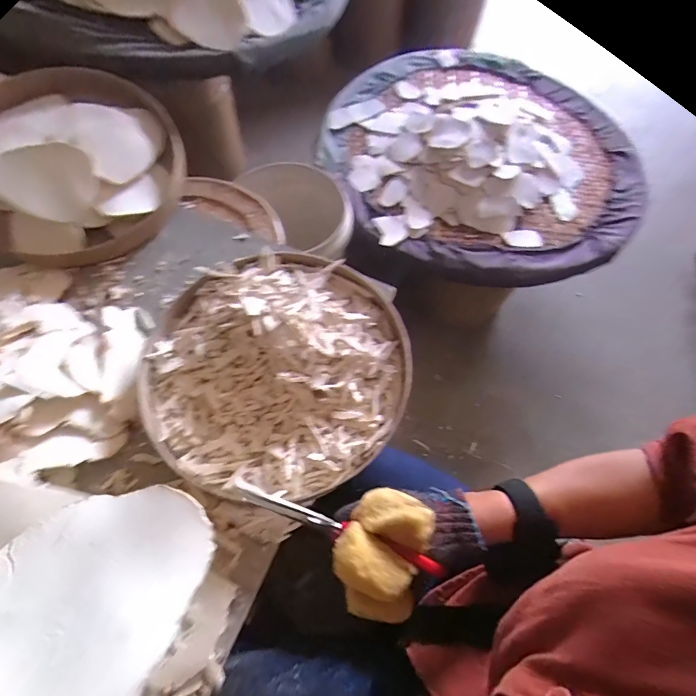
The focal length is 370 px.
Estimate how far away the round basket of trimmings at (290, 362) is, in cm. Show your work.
Edge pixels: (138, 376), (412, 376)
Physical size ~ 32.2 cm
Apparent size = 412 - 138 = 274 px
Distance from the camera = focal length * physical size / apparent size = 370 * 32.2 / 274 = 43.5 cm
